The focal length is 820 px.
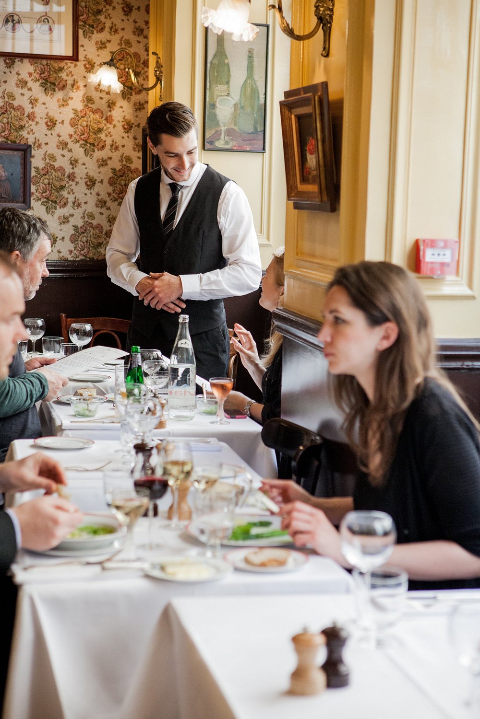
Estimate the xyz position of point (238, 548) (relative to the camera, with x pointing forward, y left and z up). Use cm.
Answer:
(150, 0, -35)

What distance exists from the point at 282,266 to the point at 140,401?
1.18 metres

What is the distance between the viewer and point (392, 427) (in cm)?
163

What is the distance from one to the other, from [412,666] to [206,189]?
10.5ft

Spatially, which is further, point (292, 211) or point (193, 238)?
point (193, 238)

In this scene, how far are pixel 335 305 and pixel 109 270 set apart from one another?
2.66 meters

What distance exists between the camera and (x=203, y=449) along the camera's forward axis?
2.22 metres

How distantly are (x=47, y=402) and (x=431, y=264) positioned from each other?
1502mm

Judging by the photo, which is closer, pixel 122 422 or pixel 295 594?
pixel 295 594

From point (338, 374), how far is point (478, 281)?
2.27 feet

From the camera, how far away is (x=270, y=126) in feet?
16.7

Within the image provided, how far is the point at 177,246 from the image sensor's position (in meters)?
3.98

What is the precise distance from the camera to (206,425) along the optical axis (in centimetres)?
265

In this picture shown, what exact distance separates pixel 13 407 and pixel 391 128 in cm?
143

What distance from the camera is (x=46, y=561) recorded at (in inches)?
54.9

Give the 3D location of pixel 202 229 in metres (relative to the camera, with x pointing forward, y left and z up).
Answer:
(3.96, 0.18, 0.63)

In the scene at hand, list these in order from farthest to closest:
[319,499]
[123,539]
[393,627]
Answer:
[319,499], [123,539], [393,627]

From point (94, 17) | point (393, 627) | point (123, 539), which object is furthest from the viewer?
point (94, 17)

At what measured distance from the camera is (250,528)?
1566 mm

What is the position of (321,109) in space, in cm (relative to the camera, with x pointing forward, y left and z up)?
(246, -24, 75)

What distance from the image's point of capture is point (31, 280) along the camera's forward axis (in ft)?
10.3

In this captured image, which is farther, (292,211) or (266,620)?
(292,211)

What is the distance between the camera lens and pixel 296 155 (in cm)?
269
